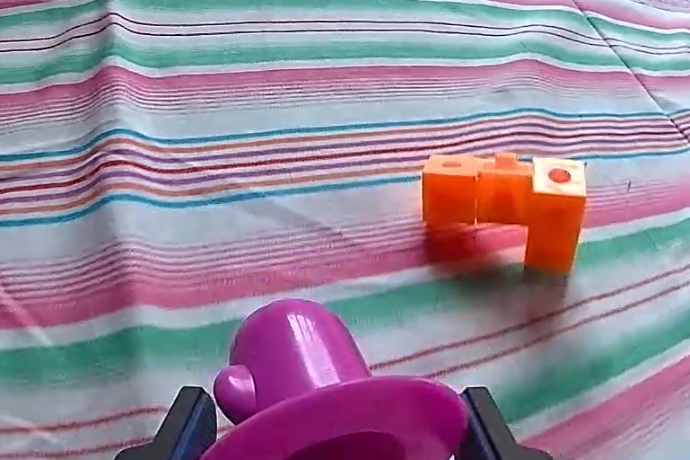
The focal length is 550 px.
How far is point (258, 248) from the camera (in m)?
0.180
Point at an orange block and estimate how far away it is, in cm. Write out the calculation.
Location: (451, 176)
Opposite edges: (422, 190), (476, 190)
Apparent size = 476 - 422 = 54 px
Actual size ≈ 1.9 cm
Depth = focal length · actual size / apparent size = 550 · 1.9 / 54 = 19.4 cm
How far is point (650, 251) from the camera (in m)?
0.225
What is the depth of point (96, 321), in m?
0.150
